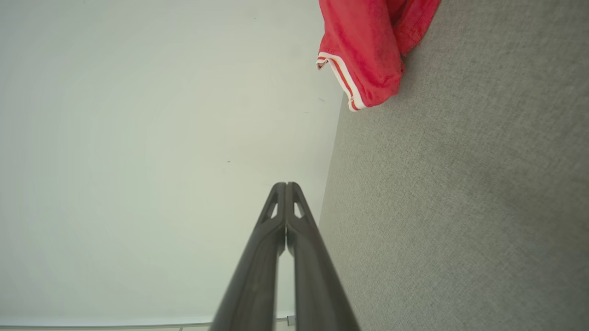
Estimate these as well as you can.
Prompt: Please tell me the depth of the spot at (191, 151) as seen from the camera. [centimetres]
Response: 57.6 cm, roughly.

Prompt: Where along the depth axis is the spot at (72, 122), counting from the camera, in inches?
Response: Its depth is about 20.3 in.

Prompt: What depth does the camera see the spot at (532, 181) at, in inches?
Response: The depth is 4.0 in.

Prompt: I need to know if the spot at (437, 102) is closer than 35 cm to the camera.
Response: yes

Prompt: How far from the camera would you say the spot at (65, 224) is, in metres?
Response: The depth is 0.647 m.

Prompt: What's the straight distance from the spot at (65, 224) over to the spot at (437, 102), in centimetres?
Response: approx 94.8 cm

